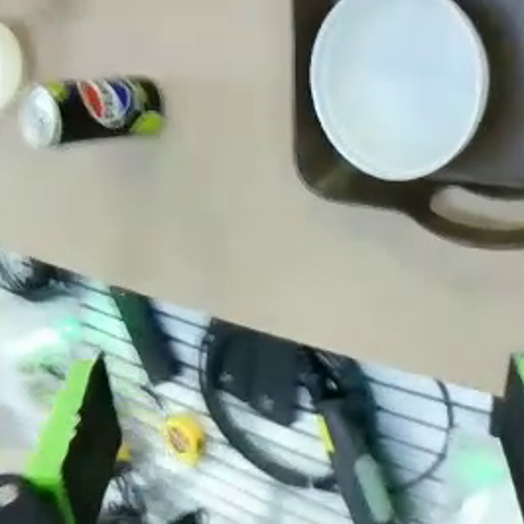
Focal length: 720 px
Quick check: width of the dark can? Tell me briefly.
To grasp the dark can, the gripper must open about 5 cm.
How far away from the viewer does the dark can sit? Tell me briefly.
The dark can is at a depth of 55 cm.
